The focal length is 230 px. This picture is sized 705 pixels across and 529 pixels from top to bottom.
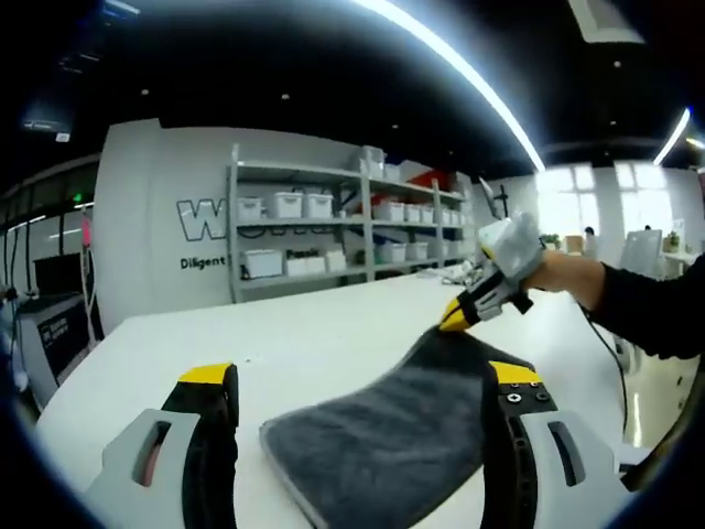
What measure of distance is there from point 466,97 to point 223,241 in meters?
3.534

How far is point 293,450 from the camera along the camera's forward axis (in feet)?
0.560

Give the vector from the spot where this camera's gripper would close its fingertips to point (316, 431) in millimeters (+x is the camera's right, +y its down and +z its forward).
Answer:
(-39, 128, 76)

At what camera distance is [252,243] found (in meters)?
2.379

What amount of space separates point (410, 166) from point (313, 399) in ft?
13.942

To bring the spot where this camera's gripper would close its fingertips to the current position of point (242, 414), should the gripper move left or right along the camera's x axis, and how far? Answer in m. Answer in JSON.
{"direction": "left", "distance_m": 0.151}

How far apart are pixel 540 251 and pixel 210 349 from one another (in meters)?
0.642

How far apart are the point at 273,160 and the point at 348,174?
942 millimetres

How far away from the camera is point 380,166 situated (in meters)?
2.860

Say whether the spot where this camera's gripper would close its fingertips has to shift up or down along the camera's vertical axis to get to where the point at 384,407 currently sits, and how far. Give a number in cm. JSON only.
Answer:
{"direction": "down", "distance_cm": 11.9}

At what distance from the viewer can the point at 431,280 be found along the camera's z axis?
128.3 cm

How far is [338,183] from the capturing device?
9.166ft

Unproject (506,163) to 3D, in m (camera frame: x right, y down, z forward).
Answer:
(3.401, -2.257, 4.161)

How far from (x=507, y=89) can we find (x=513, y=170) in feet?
9.239

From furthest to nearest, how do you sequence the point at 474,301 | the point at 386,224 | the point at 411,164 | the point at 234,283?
the point at 411,164 > the point at 386,224 > the point at 234,283 > the point at 474,301

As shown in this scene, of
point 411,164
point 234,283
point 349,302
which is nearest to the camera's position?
point 349,302

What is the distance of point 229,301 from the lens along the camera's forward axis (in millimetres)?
2268

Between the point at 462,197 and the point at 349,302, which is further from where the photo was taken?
the point at 462,197

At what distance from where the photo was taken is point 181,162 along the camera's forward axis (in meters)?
1.819

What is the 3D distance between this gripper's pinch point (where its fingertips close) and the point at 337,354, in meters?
0.352

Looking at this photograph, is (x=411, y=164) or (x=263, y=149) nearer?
(x=263, y=149)

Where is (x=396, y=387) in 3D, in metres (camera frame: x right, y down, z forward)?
(0.052, 0.162, 0.273)

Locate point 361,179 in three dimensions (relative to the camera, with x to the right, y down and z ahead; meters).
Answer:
(0.066, -0.974, 2.595)

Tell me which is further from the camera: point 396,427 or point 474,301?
point 474,301

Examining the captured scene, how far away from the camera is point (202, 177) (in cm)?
199.8

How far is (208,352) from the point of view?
43.2 centimetres

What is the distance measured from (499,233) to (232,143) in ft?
9.294
